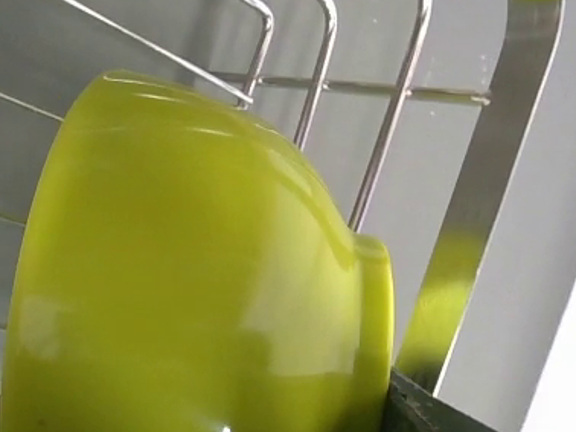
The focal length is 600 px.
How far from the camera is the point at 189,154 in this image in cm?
9.4

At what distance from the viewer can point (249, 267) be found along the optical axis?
89 millimetres

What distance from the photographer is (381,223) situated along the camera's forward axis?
0.305m

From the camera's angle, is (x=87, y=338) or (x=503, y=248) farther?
(x=503, y=248)

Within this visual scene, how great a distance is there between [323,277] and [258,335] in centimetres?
1.7

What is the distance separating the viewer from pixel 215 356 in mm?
85

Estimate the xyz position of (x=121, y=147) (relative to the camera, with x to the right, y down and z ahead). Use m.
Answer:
(-0.025, -0.010, 0.090)

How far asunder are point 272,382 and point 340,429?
20mm

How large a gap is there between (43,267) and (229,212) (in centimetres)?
2.8

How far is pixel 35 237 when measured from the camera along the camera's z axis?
3.13 inches

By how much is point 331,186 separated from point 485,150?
12.2cm

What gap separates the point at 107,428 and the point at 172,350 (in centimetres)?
1.4

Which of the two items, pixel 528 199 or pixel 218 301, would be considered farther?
pixel 528 199

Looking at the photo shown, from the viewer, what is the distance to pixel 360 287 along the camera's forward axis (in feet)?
0.356

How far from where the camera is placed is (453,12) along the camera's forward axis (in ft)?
1.023

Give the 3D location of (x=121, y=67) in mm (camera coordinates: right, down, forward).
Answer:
(-55, -49, 198)

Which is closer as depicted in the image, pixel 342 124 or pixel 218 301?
pixel 218 301

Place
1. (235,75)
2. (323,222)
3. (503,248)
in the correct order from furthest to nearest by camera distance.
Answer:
(503,248)
(235,75)
(323,222)

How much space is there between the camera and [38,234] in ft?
0.261

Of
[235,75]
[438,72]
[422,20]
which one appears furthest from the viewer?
[438,72]

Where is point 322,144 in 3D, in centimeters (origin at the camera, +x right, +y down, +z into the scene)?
(1.4, -3.1, 26.7)

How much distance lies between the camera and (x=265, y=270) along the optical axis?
0.091 meters
